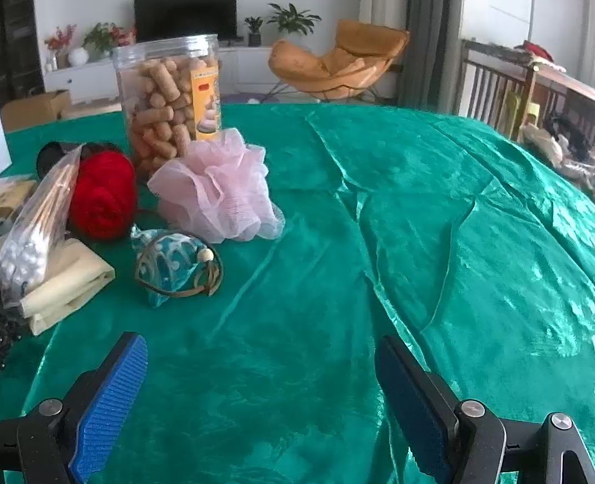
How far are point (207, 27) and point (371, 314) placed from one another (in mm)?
2892

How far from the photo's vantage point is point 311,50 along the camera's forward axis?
260.1cm

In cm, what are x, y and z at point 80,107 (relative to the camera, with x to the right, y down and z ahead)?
(-175.8, -113.1, 228.3)

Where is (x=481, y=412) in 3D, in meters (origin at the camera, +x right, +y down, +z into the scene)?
(0.046, 0.041, 0.068)

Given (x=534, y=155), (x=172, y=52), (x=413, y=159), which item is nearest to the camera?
(x=172, y=52)

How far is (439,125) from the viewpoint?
0.591 metres

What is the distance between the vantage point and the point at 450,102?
2.195 metres

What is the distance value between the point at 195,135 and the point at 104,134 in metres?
0.259

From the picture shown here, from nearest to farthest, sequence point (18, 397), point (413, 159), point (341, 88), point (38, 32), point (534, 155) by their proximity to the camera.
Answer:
point (18, 397), point (413, 159), point (534, 155), point (341, 88), point (38, 32)

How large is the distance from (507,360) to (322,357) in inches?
5.10

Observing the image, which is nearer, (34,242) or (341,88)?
(34,242)

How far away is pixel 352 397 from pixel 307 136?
38.5cm

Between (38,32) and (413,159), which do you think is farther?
(38,32)

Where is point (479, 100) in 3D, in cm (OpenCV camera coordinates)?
(126.1, -94.6, 196.9)

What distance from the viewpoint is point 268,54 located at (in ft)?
8.044

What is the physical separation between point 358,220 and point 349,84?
5.488 feet

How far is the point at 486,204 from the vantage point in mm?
358

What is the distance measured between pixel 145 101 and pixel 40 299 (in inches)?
8.45

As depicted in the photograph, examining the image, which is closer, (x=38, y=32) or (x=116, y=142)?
(x=116, y=142)

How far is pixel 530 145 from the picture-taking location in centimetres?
72.8

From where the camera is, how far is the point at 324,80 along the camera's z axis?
5.785ft

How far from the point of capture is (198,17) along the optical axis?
2.291 m

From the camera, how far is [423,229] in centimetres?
30.7
